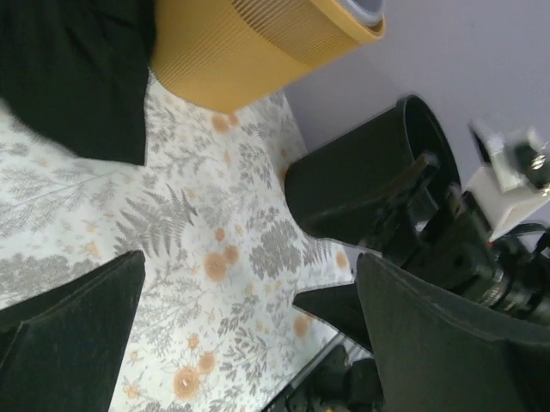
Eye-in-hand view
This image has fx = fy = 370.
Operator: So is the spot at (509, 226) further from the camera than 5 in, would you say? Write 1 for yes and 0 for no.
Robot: 1
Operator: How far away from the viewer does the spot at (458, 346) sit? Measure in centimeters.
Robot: 7.7
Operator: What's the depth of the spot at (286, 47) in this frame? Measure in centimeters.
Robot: 51.2
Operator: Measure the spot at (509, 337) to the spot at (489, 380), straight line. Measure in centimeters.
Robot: 0.9
